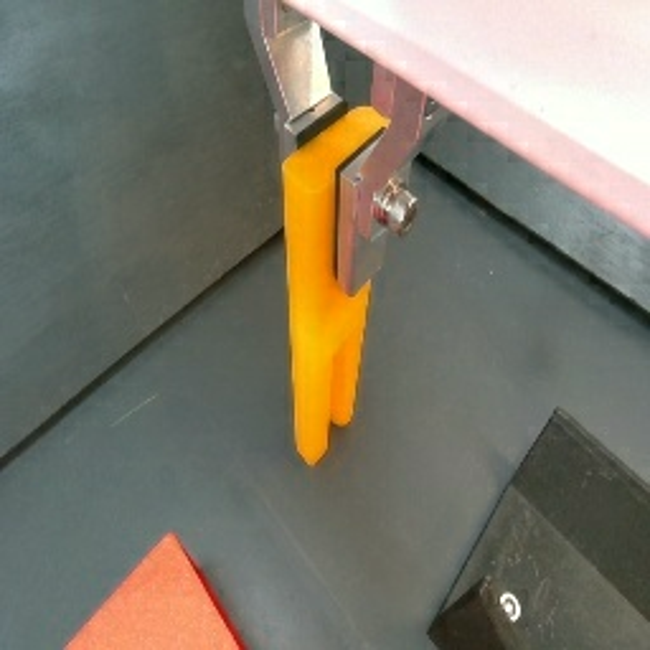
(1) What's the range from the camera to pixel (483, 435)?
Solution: Estimated at 24.0 cm.
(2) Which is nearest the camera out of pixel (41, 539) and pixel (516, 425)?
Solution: That's pixel (41, 539).
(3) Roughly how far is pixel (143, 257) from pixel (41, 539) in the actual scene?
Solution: Around 13.3 cm.
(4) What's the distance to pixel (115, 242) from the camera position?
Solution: 25.0 cm, roughly.
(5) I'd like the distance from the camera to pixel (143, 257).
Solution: Maybe 25.9 cm.
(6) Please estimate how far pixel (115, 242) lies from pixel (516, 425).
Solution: approx 26.5 cm
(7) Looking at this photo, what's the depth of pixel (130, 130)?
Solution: Roughly 25.1 cm from the viewpoint.
